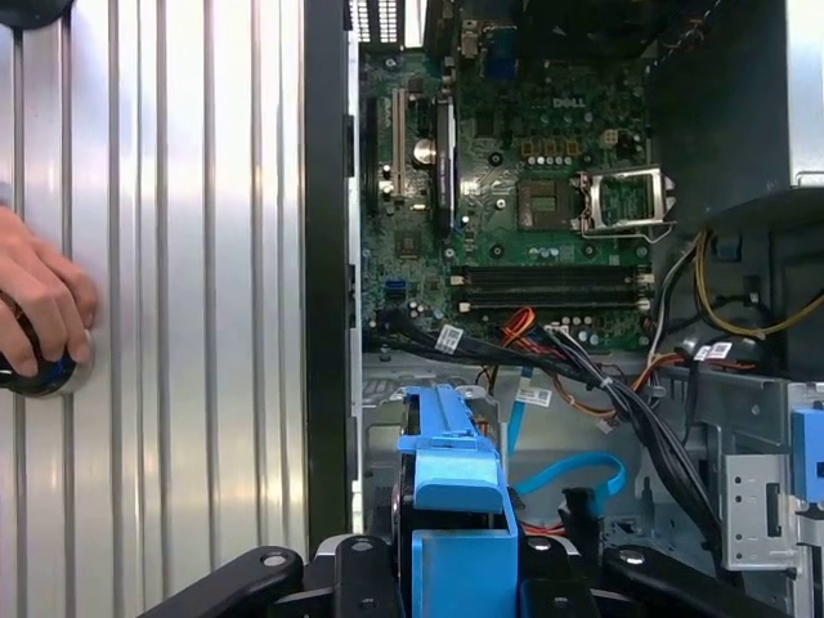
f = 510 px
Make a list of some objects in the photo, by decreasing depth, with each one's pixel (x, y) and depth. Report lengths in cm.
green motherboard: [473, 204], 41.2 cm
yellow cable: [701, 272], 39.2 cm

